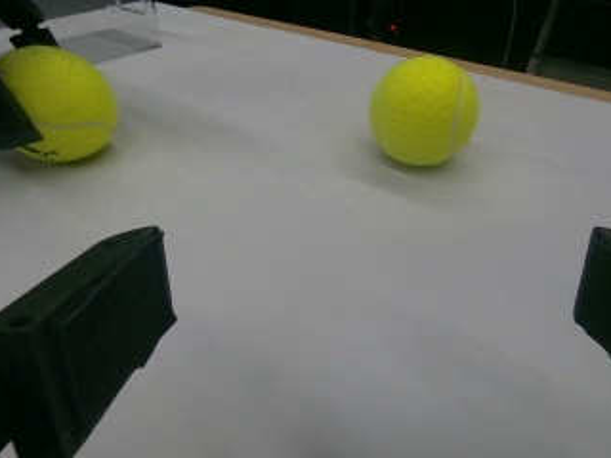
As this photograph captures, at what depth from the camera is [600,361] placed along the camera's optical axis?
156mm

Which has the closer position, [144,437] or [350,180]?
[144,437]

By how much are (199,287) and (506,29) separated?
1.46m

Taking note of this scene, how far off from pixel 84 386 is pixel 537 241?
0.705 ft

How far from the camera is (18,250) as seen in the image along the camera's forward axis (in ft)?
0.68

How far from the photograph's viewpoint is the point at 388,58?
438mm

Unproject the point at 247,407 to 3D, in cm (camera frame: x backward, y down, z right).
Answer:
(-14.5, 6.2, -2.0)

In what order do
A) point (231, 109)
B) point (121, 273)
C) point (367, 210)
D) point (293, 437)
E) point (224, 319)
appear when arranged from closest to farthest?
point (121, 273) → point (293, 437) → point (224, 319) → point (367, 210) → point (231, 109)

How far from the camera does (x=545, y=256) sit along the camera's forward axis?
20.2 centimetres

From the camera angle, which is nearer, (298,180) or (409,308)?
(409,308)

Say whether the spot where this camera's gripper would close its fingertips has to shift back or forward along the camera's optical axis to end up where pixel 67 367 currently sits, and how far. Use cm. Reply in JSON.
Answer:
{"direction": "back", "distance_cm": 4.9}

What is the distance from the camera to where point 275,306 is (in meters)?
0.18

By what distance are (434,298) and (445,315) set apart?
0.01 m

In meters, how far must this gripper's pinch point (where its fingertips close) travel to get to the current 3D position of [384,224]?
0.12

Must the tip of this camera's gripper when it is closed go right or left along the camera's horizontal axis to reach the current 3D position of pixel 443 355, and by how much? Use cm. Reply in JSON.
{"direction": "right", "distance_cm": 3.7}

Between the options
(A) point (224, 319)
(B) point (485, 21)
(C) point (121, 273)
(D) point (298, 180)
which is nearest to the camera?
(C) point (121, 273)

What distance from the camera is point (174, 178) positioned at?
10.07 inches

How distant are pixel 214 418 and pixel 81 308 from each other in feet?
0.31

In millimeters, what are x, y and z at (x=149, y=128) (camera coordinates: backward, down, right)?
(-307, -72, -111)

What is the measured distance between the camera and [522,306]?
7.00 inches

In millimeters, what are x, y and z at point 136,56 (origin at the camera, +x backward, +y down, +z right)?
(-427, -173, -168)

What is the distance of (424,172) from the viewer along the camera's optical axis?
10.33 inches

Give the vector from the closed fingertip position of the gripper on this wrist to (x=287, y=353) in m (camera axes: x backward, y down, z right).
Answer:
(-0.050, 0.042, -0.024)

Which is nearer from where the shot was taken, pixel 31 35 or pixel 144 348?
pixel 144 348

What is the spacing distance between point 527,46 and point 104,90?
1.42 meters

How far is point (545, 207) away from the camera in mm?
234
